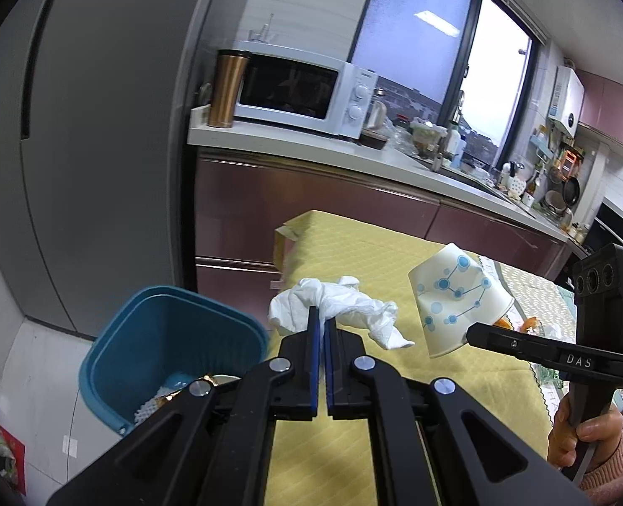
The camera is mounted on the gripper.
- What's the z-distance of the spot at [412, 112] from the camera, in centimetres?
- About 122.4 cm.
- What's the z-distance of the spot at [440, 109] from the camera, in centimetres?
- About 123.2 cm.
- Is the camera more than 9 cm away from the spot at [312, 453]? Yes or no?
- Yes.
- What's the depth of the spot at [223, 338] in this frame, in centimetres?
- About 32.9 cm.
- How far does the camera sit from the spot at [497, 70], in centimetres?
- About 110.3 cm.
